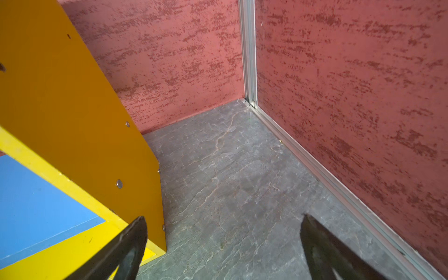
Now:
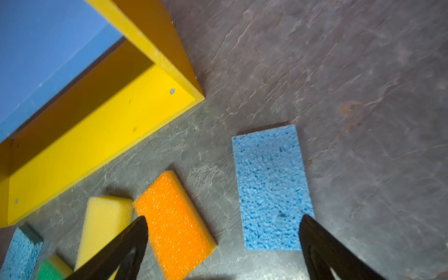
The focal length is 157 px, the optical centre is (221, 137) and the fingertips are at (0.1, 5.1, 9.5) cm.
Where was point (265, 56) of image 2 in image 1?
[224, 220]
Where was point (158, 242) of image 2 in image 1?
out of view
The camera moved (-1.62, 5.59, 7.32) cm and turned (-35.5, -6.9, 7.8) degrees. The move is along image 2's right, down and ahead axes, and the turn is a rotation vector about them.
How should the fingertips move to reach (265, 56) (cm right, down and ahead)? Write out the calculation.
Match in image 1: (224, 220)
Lens distortion: small, but non-square pixels can throw off triangulation
Depth ≈ 22.4 cm
Right of the camera ≈ 6.3 cm
Down from the camera ≈ -10.7 cm
Offset = (right, down, depth) − fingertips = (6.3, -10.7, 22.4) − (0.1, 5.1, 9.5) = (6.2, -15.8, 12.9) cm
Between the fingers? no
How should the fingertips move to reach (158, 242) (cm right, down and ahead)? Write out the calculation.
Match in image 1: out of view, so can't triangulate
Depth ≈ 20.9 cm
Right of the camera ≈ -8.4 cm
Down from the camera ≈ 13.1 cm
Offset = (right, down, depth) − fingertips = (-8.4, 13.1, 20.9) − (0.1, 5.1, 9.5) = (-8.5, 8.0, 11.4) cm
Between the fingers? no
